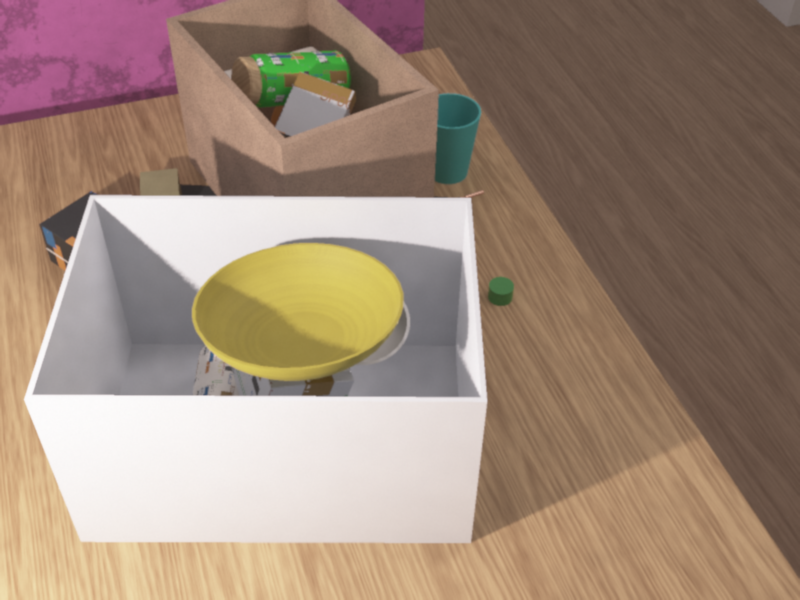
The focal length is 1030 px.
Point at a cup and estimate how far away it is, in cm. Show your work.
Position in the image: (455, 138)
Endpoints: (455, 183), (460, 94)
Size in pixels = √((460 - 455)² + (183 - 94)²) = 89 px
True size ≈ 11.7 cm
Depth = focal length × true size / size in pixels = 1030 × 11.7 / 89 = 135.4 cm
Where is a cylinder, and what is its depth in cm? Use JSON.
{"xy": [500, 291], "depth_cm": 122.0}
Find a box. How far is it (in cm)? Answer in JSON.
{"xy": [313, 105], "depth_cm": 120.4}
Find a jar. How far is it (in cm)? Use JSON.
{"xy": [283, 72], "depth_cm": 122.6}
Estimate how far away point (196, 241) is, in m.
1.06
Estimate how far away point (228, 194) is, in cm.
131.7
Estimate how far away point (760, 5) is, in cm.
329.1
